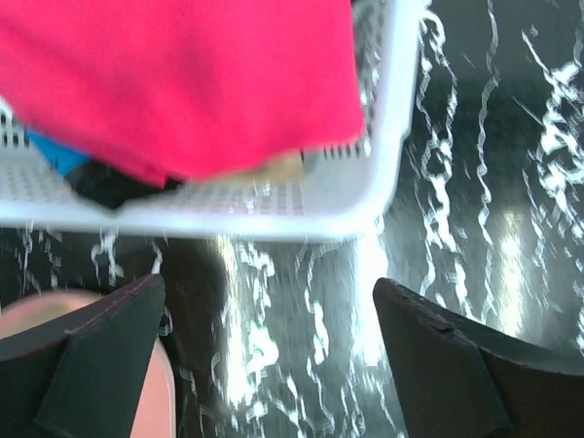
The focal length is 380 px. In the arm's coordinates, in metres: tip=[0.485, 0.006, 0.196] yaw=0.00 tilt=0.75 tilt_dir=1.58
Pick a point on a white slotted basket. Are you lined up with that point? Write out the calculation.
White slotted basket: at (10, 189)
Going straight down, the gripper lands at: (272, 235)
Offset right in the image ≈ -0.169 m
Offset up in the image ≈ 0.037 m
Image right, in the arm's axes = (cos(yaw), sin(yaw)) = (cos(0.00), sin(0.00)) = (1.000, 0.000)
Image up, in the arm's axes = (-sin(yaw), cos(yaw)) = (0.000, 1.000)
Move = offset right × image right + offset up × image up = -0.169 × (1.000, 0.000) + 0.037 × (0.000, 1.000) = (-0.169, 0.037) m
Goal = tip + move = (0.485, 0.006) + (-0.169, 0.037) = (0.316, 0.043) m
Distance to move = √((-0.169)² + 0.037²) = 0.173 m
Lined up (within 0.02 m)? 0.173 ≥ 0.02, so no
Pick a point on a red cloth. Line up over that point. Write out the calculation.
Red cloth: at (165, 88)
Going straight down, the gripper lands at: (272, 235)
Offset right in the image ≈ -0.057 m
Offset up in the image ≈ 0.091 m
Image right, in the arm's axes = (cos(yaw), sin(yaw)) = (cos(0.00), sin(0.00)) = (1.000, 0.000)
Image up, in the arm's axes = (-sin(yaw), cos(yaw)) = (0.000, 1.000)
Move = offset right × image right + offset up × image up = -0.057 × (1.000, 0.000) + 0.091 × (0.000, 1.000) = (-0.057, 0.091) m
Goal = tip + move = (0.485, 0.006) + (-0.057, 0.091) = (0.428, 0.097) m
Distance to move = √((-0.057)² + 0.091²) = 0.107 m
Lined up to begin with (within 0.02 m)? 0.107 ≥ 0.02, so no
